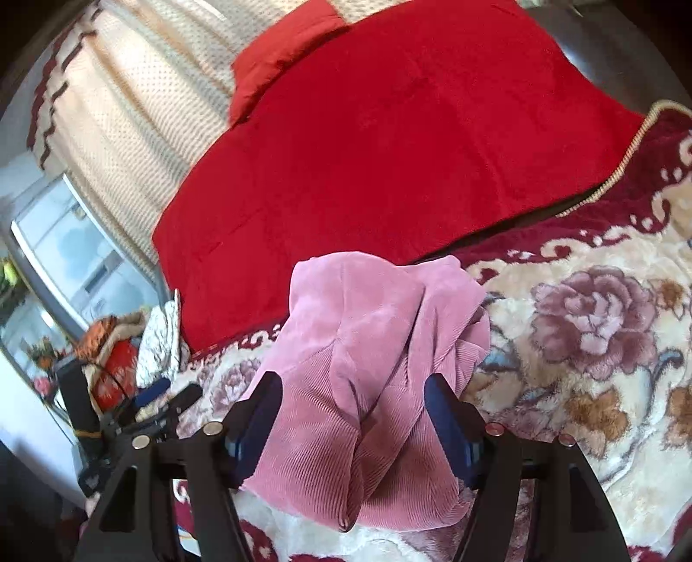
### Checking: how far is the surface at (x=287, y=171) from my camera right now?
About 0.501 metres.

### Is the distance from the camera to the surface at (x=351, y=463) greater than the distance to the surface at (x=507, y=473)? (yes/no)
yes

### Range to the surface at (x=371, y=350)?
Close to 0.193 metres.

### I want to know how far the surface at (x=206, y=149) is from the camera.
Maybe 0.783 metres.

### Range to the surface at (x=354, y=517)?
The depth is 0.110 metres.

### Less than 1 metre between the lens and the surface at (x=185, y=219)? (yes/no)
yes

